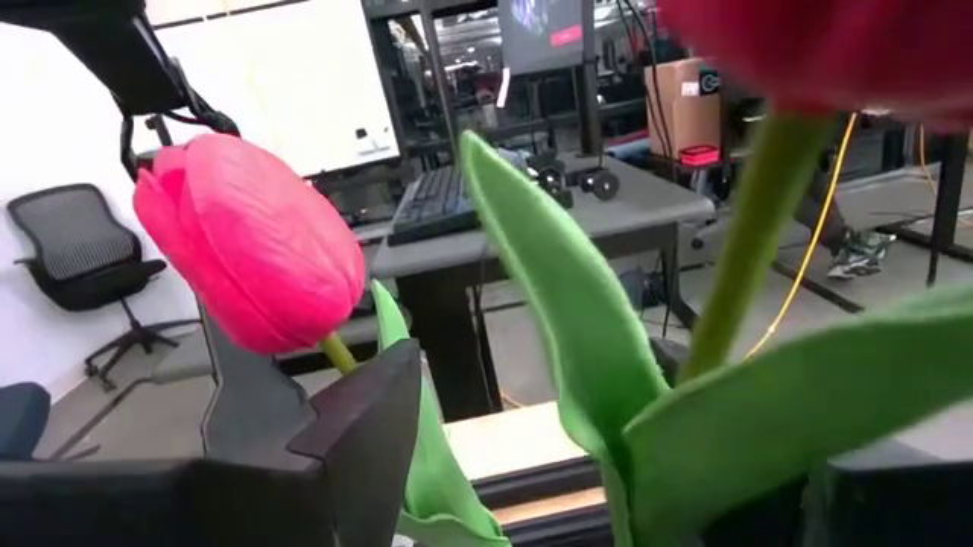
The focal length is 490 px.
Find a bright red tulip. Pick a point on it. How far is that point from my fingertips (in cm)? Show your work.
Where the fingertips would meet: at (543, 357), depth ~ 10.9 cm
Bright red tulip: at (251, 234), depth ~ 8.5 cm
Ahead = object depth - fingertip depth = 8.5 - 10.9 = -2.4 cm
Right of the fingertips ~ -5.3 cm
Down from the fingertips ~ -2.5 cm
Distance = sqrt(ahead**2 + right**2 + down**2) = sqrt((-2.4)**2 + (-5.3)**2 + (-2.5)**2) = 6.3 cm
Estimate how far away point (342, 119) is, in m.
2.691
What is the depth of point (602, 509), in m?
0.385
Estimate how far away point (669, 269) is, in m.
2.405
